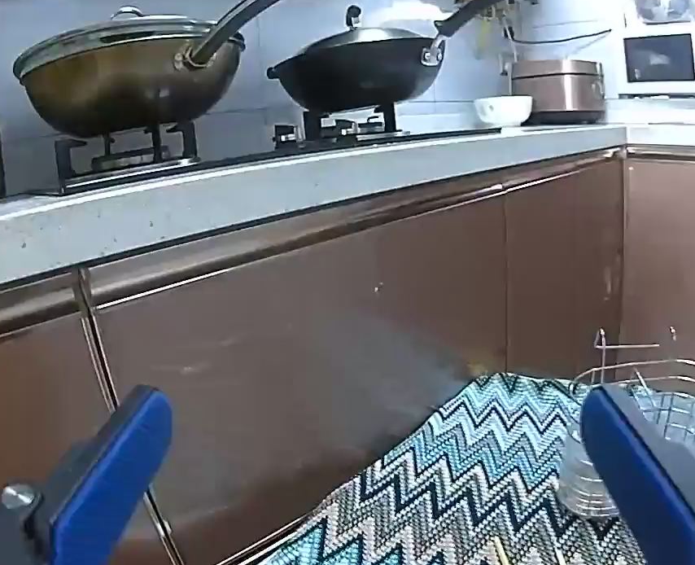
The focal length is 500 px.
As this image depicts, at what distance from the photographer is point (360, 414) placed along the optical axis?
22.33 inches

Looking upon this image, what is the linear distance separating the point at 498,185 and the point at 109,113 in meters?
0.544

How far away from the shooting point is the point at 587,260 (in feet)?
3.195

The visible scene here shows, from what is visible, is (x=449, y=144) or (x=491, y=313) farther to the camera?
(x=491, y=313)

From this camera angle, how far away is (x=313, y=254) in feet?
1.579

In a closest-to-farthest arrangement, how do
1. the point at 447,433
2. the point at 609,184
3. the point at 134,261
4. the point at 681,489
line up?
1. the point at 681,489
2. the point at 134,261
3. the point at 447,433
4. the point at 609,184

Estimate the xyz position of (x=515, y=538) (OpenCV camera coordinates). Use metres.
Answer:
(0.157, 0.251, 0.420)

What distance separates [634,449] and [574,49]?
1.947m

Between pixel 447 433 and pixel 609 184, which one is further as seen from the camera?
pixel 609 184

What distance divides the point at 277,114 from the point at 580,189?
27.55 inches

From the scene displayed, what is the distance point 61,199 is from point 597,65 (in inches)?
65.54

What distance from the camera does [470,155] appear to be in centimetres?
60.8

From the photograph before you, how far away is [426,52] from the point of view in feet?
2.627

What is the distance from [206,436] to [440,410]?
0.338 metres

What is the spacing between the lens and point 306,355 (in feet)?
1.638

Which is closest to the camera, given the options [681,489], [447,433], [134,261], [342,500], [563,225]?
[681,489]

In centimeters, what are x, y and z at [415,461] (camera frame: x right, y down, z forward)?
(7.8, 21.2, 56.3)

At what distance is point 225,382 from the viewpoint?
17.44 inches

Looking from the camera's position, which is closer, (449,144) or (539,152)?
(449,144)

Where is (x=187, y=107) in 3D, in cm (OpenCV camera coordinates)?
(-21.3, -22.6, 60.4)

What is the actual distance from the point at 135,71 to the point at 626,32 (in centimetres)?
168.5

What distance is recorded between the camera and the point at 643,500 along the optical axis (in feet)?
0.277

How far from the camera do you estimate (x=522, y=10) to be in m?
1.724
